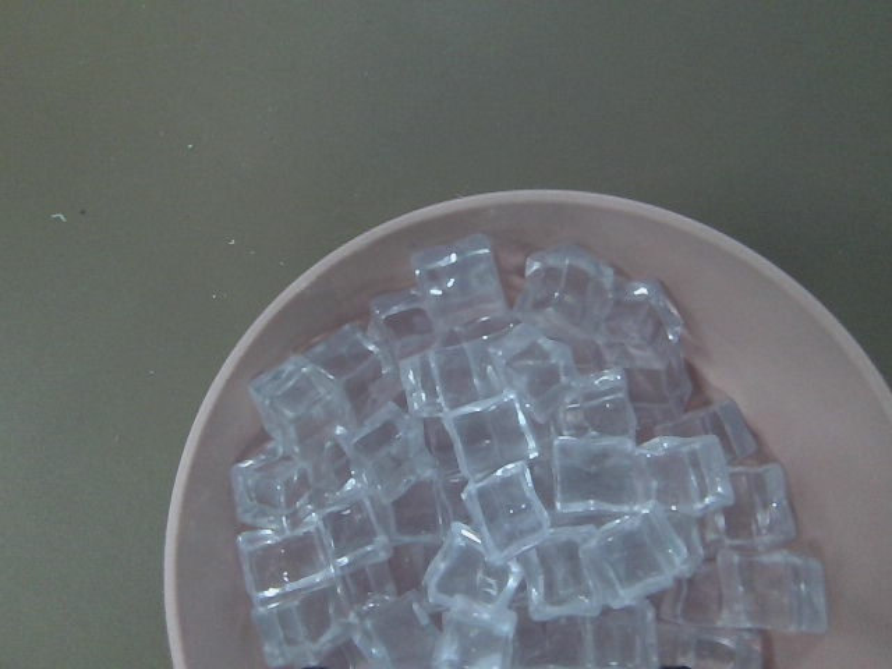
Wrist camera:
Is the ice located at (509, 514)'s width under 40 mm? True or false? true
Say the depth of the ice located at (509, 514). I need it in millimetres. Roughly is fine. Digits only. 202
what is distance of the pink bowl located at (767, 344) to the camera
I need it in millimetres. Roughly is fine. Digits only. 192
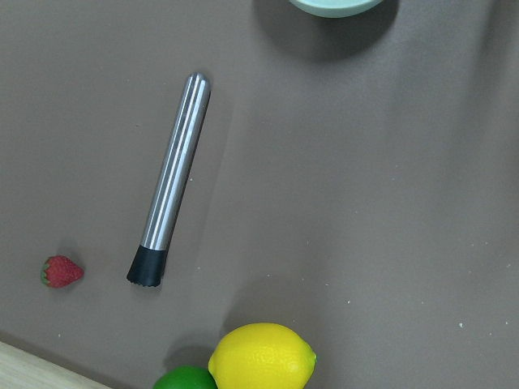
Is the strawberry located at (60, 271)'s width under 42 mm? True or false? true
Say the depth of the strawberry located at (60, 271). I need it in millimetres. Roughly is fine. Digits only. 368
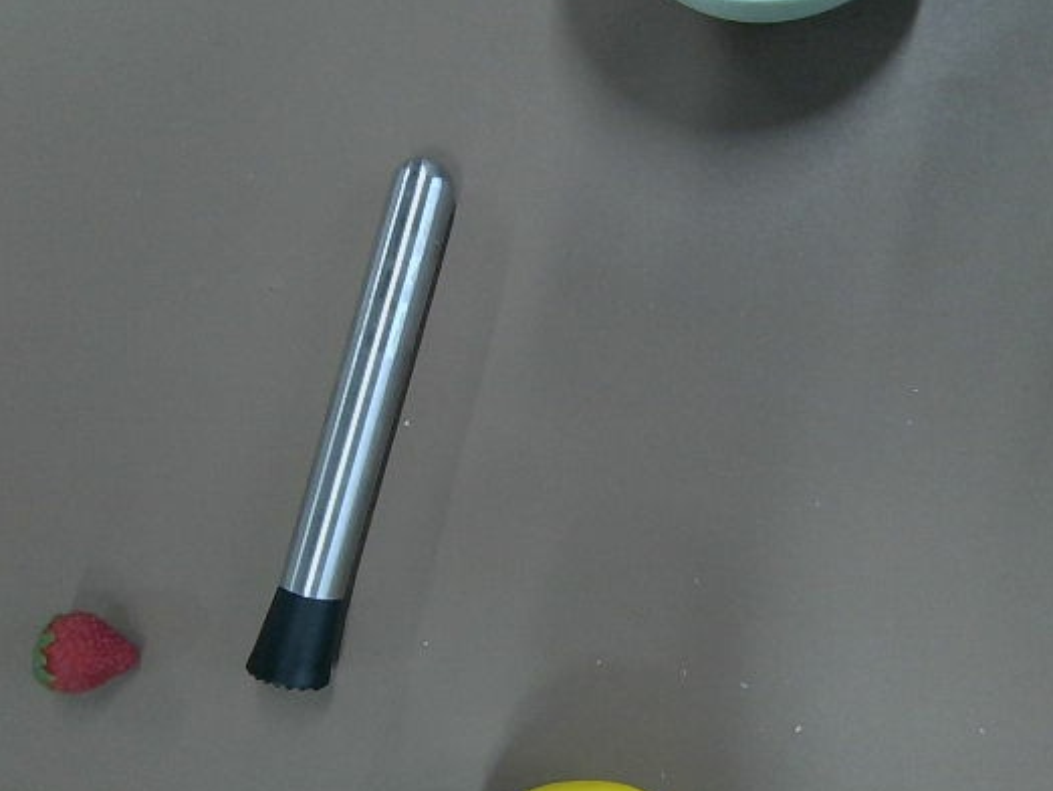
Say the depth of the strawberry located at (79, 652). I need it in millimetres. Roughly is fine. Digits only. 367
